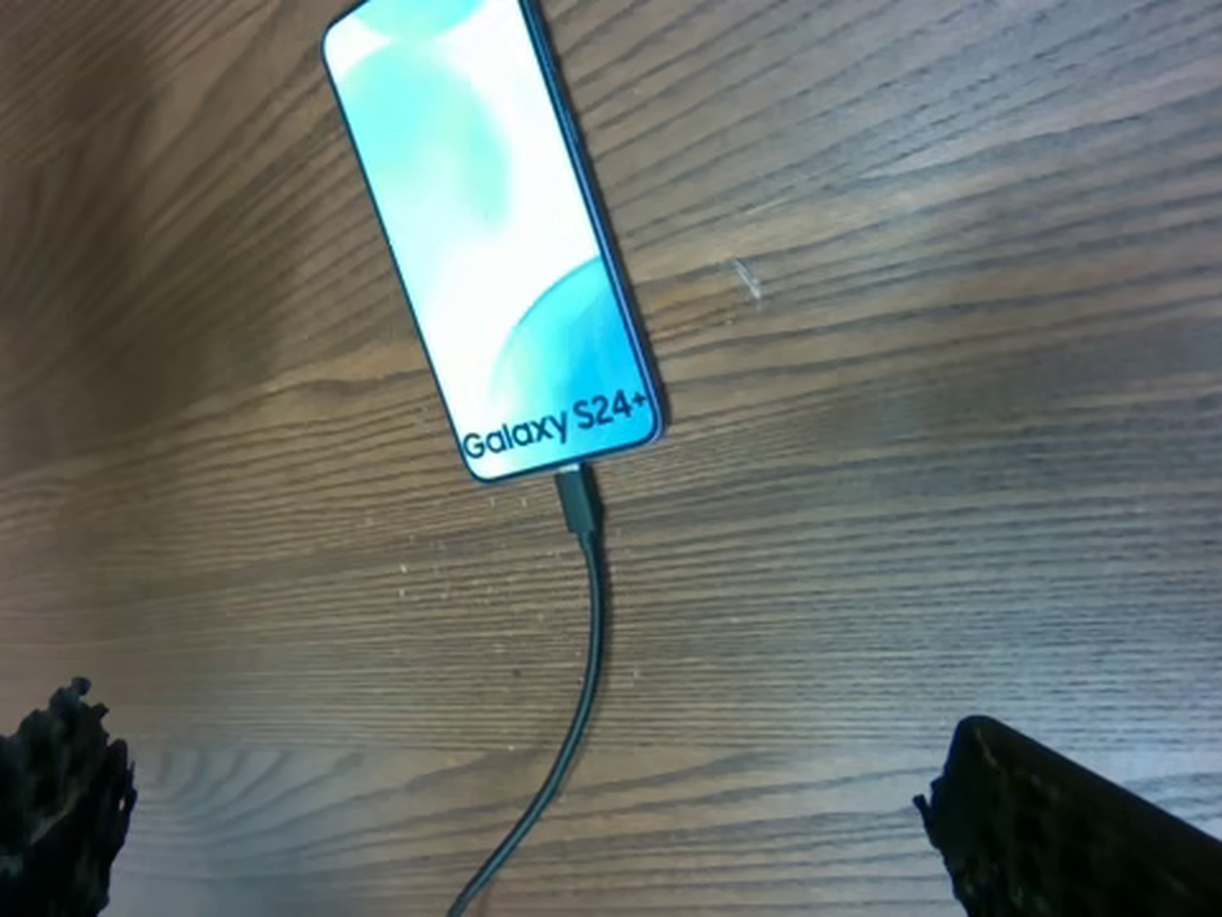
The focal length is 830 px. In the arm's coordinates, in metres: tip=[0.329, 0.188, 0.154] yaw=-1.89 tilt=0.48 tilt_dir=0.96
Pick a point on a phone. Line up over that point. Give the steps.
Phone: at (441, 67)
Going straight down, the gripper lands at: (807, 430)
Offset right in the image ≈ -0.115 m
Offset up in the image ≈ 0.100 m
Image right, in the arm's axes = (cos(yaw), sin(yaw)) = (cos(-1.89), sin(-1.89)) = (-0.314, -0.949)
Image up, in the arm's axes = (-sin(yaw), cos(yaw)) = (0.949, -0.314)
Move = offset right * image right + offset up * image up = -0.115 * (-0.314, -0.949) + 0.100 * (0.949, -0.314) = (0.131, 0.078) m
New position = tip + move = (0.329, 0.188) + (0.131, 0.078) = (0.460, 0.266) m
Distance to move = sqrt(0.131^2 + 0.078^2) = 0.152 m
Already lined up (within 0.02 m)? 0.152 >= 0.02, so no
